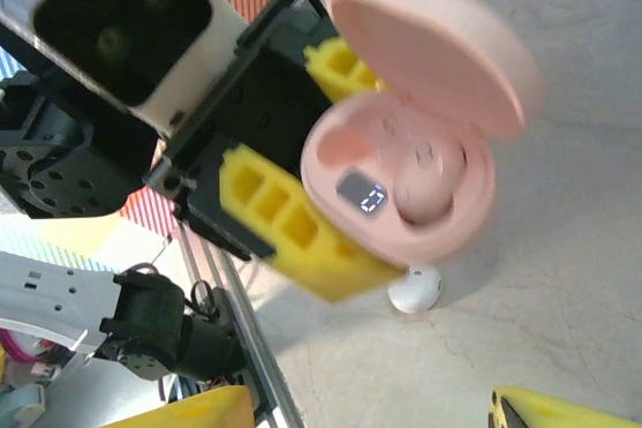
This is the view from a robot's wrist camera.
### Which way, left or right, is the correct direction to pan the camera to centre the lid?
right

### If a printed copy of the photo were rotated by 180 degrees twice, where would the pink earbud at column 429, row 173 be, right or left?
right

